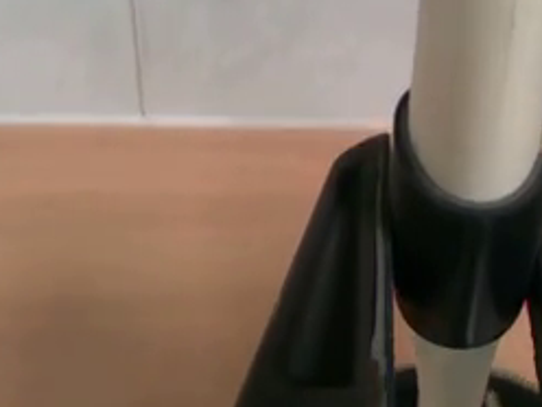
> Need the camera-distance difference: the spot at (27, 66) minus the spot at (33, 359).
0.209 m.
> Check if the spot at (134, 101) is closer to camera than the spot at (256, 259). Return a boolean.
False
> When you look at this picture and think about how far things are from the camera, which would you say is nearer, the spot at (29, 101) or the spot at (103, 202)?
The spot at (103, 202).
